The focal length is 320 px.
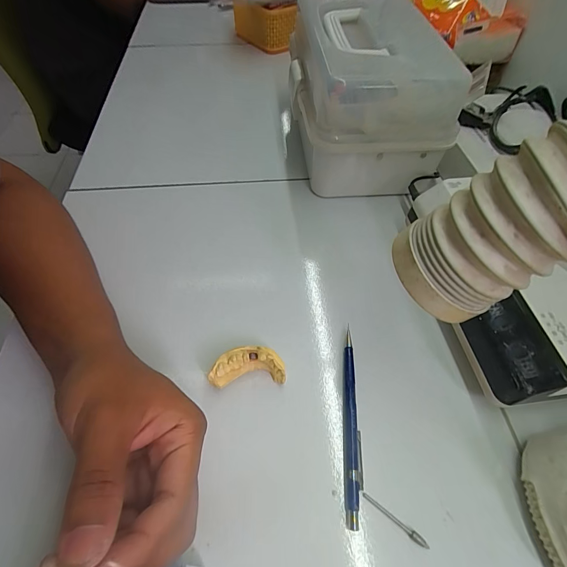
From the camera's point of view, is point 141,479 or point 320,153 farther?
point 320,153

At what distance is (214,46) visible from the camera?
0.628 m

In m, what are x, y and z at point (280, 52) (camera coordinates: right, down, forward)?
(-0.005, -0.406, 0.569)

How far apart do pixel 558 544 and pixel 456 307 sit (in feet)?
0.509

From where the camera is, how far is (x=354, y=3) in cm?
36.8

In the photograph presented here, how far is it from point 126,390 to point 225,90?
0.740 meters

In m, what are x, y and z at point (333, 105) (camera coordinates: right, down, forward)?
(0.047, -0.166, 0.304)

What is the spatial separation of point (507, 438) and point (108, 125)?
1166 millimetres

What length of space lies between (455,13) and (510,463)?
521 millimetres

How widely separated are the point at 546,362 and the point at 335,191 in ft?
0.830

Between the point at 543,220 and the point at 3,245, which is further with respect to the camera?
the point at 3,245

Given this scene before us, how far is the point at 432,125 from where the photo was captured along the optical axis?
31.2 centimetres

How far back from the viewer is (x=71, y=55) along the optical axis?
2.637 feet

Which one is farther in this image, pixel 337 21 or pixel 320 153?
pixel 337 21

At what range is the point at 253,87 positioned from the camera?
2.183 ft

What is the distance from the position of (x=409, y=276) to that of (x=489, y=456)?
0.157m

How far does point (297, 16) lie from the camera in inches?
21.19

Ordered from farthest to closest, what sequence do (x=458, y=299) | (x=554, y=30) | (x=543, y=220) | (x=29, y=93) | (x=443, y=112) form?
(x=29, y=93) → (x=554, y=30) → (x=443, y=112) → (x=458, y=299) → (x=543, y=220)

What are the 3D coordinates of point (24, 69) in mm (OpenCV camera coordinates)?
(-719, -594, 901)

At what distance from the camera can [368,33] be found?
423 millimetres

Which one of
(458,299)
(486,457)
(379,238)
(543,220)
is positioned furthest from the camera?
(379,238)

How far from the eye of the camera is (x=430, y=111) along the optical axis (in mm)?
306

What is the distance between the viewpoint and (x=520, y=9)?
425mm
